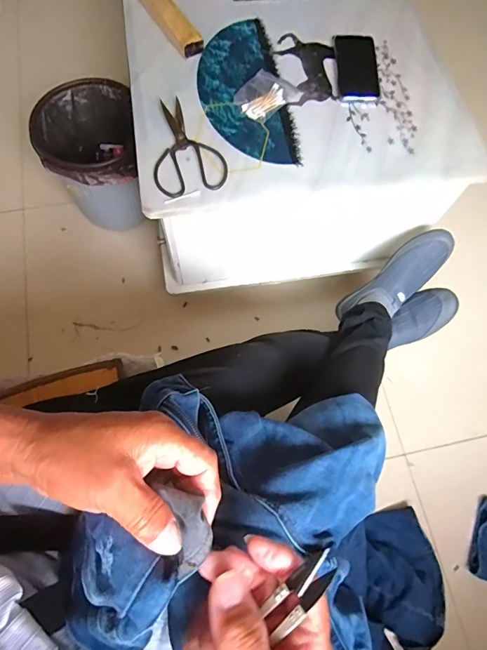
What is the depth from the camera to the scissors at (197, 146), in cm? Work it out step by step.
Edges: (177, 97), (177, 198)
Physical span across the line of sight ≈ 16.8 cm
Apparent span = 198 − 97 = 101 px
Focal length ≈ 390 px
Distance = focal length × physical span / apparent span = 390 × 16.8 / 101 = 64.9 cm
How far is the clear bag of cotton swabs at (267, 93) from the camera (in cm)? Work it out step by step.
Edges: (246, 116), (285, 79)
Physical span across the line of sight ≈ 9.5 cm
Apparent span = √((285 − 246)² + (116 − 79)²) = 54 px
Distance = focal length × physical span / apparent span = 390 × 9.5 / 54 = 68.6 cm
